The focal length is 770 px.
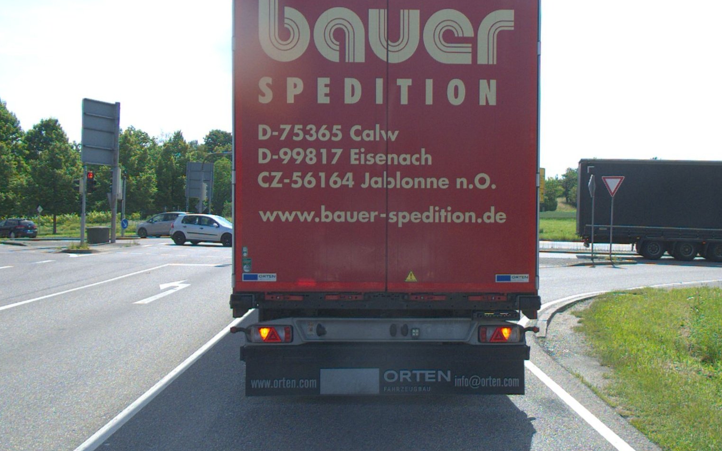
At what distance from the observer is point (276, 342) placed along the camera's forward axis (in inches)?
254

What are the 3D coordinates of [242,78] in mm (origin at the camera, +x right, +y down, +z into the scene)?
(-958, -1141, 6247)

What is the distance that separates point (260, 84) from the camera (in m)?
6.26

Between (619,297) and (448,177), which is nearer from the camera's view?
(448,177)

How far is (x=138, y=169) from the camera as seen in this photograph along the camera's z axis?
76293 mm

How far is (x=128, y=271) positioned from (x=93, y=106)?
16.6 meters

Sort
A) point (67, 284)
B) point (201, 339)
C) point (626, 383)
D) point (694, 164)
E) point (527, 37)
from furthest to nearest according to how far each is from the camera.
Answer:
point (694, 164), point (67, 284), point (201, 339), point (626, 383), point (527, 37)

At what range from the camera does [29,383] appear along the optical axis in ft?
23.4

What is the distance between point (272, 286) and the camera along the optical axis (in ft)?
20.6

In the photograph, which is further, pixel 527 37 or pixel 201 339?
pixel 201 339

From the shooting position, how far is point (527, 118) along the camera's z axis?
20.6 feet

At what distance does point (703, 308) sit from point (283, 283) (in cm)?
1014

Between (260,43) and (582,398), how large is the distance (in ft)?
13.3

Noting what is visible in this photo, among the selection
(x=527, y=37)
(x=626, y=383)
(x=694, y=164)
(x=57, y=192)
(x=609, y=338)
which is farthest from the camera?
(x=57, y=192)

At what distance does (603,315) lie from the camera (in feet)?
42.2

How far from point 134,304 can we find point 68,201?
213ft

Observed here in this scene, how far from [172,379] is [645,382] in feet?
15.0

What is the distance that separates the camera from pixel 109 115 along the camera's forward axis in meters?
36.2

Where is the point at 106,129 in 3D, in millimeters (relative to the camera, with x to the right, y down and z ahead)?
(-11843, -4232, 36062)

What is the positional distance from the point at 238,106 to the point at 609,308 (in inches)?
391

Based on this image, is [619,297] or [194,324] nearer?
[194,324]

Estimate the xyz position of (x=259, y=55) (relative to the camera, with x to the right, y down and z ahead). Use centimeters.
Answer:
(-82, -132, 627)

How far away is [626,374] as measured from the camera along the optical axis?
7949 millimetres
